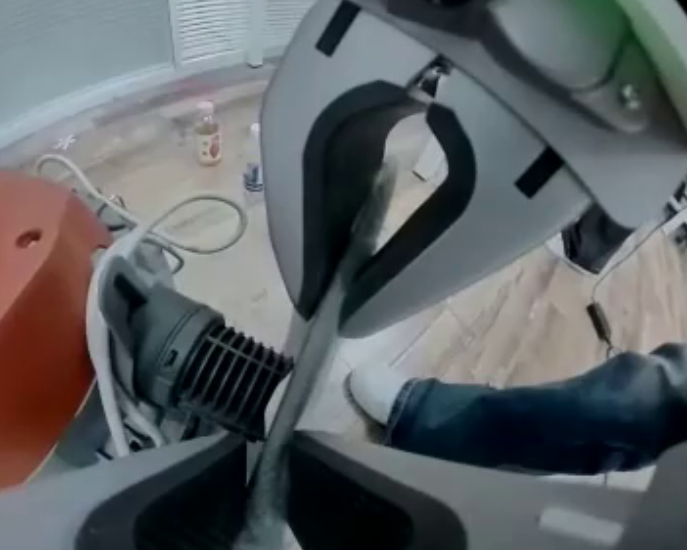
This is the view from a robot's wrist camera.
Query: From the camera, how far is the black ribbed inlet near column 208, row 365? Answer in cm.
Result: Its depth is about 12.3 centimeters.
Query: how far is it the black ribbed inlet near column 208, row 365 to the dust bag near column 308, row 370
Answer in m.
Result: Around 0.052 meters.
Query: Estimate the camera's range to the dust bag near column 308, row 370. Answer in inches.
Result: 4.2 inches from the camera.
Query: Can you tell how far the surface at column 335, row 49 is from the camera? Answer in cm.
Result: About 9.5 centimeters from the camera.
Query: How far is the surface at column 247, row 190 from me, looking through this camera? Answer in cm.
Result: Maybe 70.3 centimeters.
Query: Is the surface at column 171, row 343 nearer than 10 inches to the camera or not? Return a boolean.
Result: True
